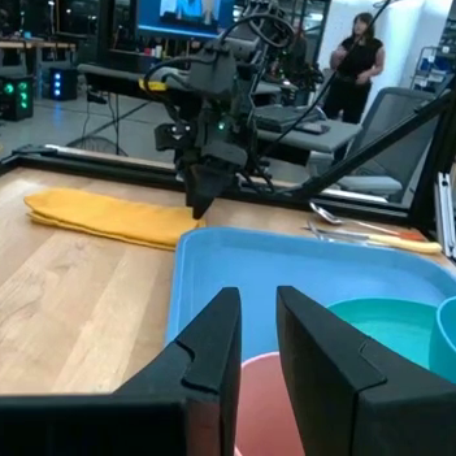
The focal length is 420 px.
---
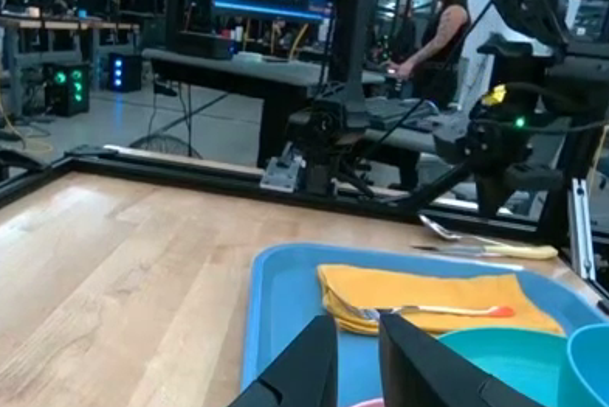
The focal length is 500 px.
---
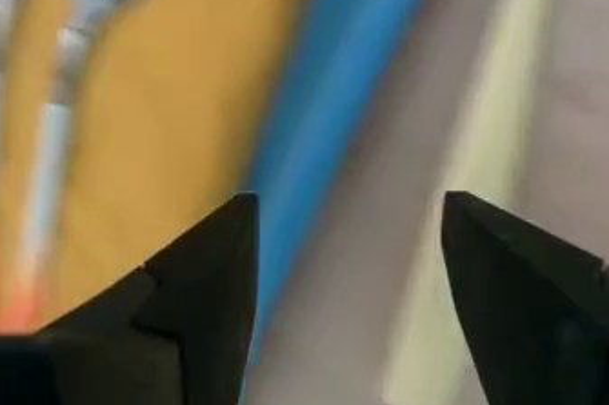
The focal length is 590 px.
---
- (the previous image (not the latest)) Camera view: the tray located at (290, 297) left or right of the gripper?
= left
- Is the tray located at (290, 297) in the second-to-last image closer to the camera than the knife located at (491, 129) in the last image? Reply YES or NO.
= NO
